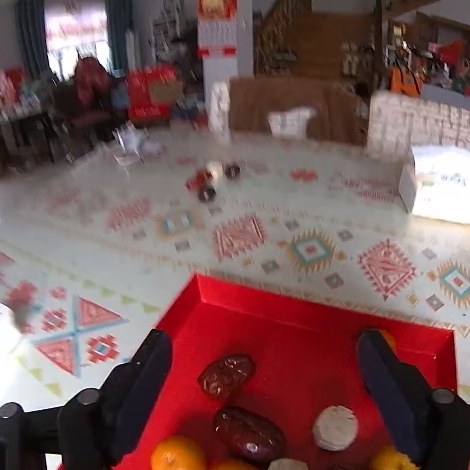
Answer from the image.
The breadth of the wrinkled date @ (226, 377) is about 2.7 cm.
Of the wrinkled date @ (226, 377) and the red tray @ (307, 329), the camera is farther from the red tray.
